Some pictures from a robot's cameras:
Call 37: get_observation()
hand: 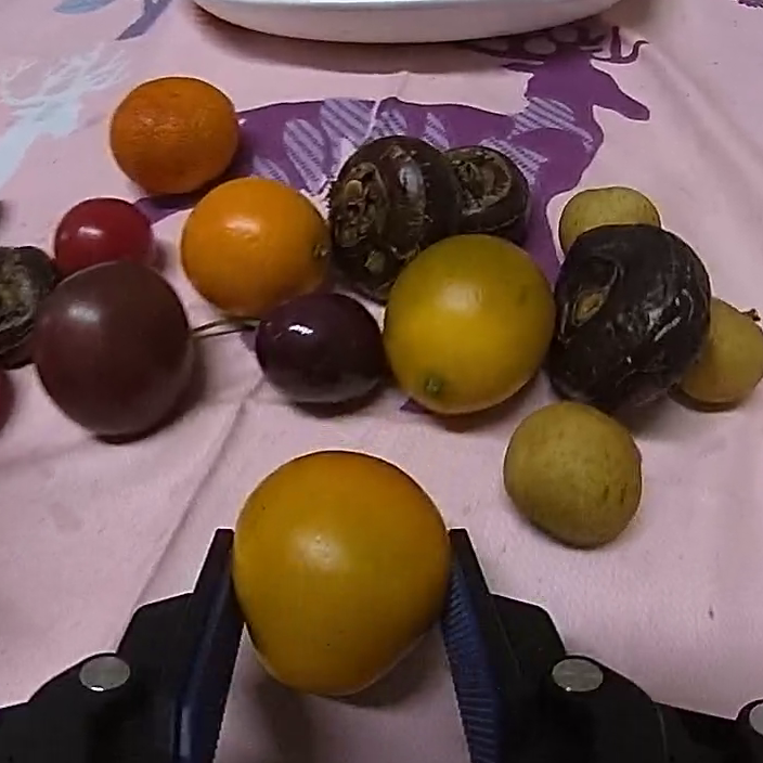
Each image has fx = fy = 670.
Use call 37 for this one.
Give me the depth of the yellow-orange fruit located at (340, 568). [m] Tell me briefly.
Approximately 0.096m.

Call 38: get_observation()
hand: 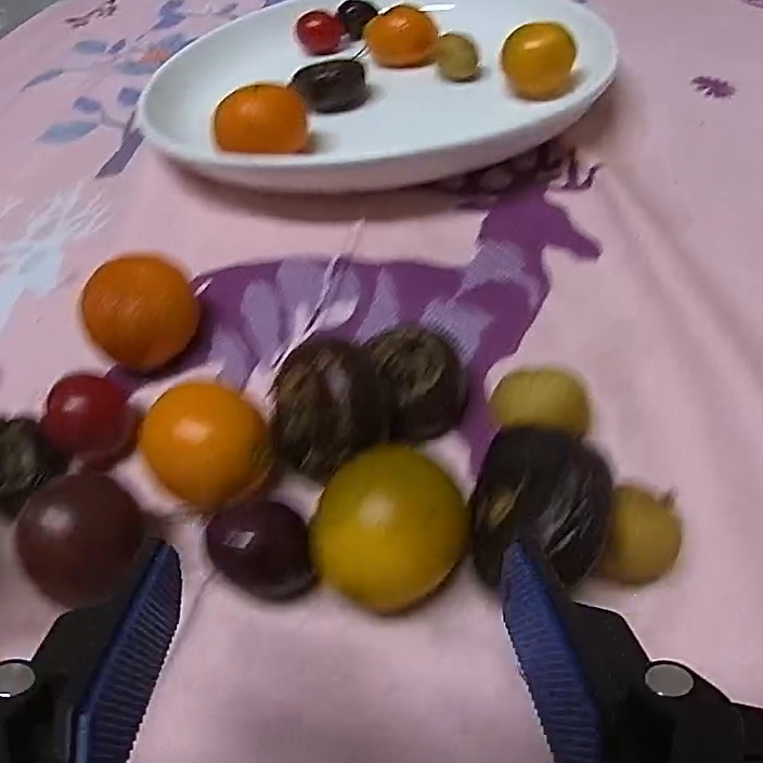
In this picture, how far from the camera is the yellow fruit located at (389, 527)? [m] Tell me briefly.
0.146m or so.

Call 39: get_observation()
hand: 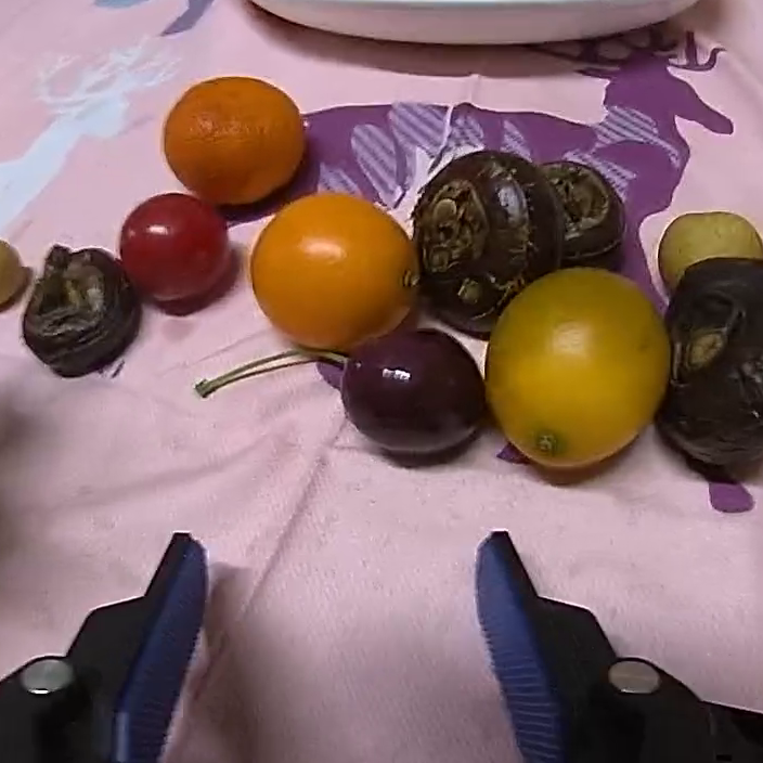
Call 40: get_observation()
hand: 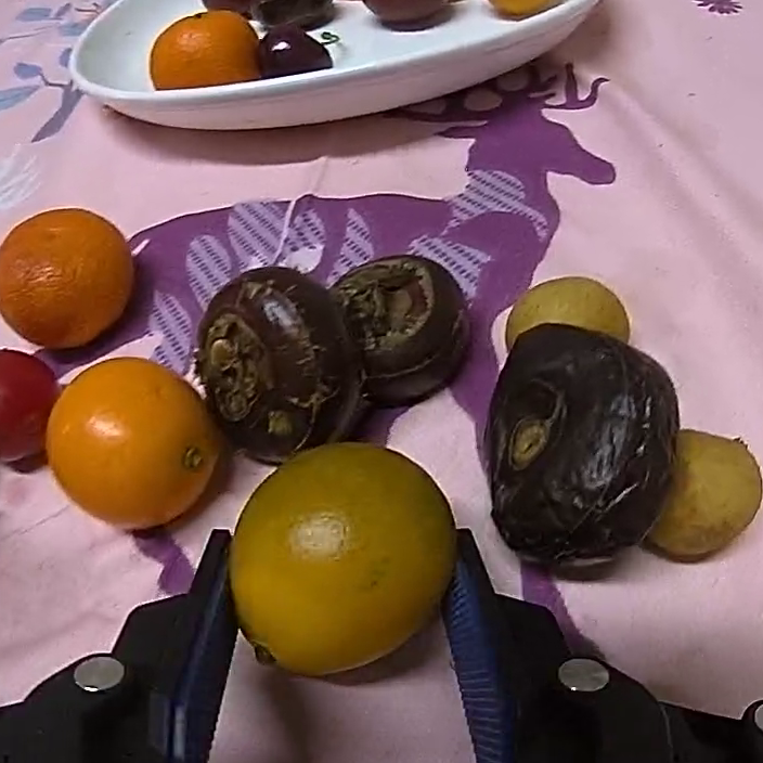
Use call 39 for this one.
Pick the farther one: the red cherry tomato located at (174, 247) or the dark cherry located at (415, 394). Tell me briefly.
It would be the red cherry tomato.

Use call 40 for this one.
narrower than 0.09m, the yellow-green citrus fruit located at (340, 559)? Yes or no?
yes

